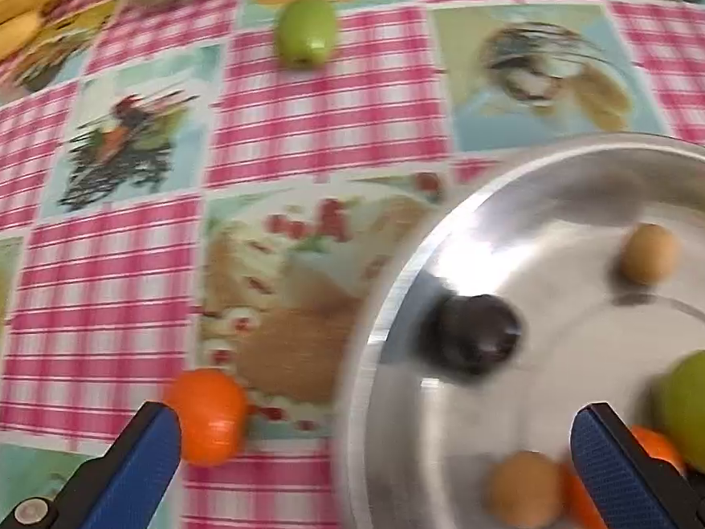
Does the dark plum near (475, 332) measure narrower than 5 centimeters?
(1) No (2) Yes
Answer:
2
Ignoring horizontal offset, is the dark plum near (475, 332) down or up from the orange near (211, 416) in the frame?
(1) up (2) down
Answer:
1
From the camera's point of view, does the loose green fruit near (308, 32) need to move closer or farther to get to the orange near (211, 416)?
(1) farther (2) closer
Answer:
2
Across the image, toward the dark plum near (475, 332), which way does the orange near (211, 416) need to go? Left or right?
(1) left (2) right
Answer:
2
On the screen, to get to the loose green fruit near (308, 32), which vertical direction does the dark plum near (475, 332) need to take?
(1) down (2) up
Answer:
2
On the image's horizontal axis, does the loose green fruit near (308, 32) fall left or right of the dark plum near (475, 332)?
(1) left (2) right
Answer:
1
